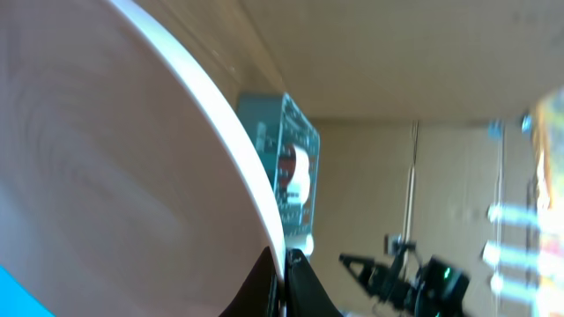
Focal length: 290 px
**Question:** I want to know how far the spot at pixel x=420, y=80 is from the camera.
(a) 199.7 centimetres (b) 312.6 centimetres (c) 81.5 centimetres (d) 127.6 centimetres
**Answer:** (c)

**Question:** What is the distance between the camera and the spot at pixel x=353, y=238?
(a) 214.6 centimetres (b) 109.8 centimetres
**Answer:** (b)

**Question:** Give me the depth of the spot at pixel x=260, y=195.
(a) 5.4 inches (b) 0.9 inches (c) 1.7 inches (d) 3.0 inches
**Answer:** (d)

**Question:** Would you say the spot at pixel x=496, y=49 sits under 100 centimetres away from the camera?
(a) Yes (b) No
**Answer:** (a)

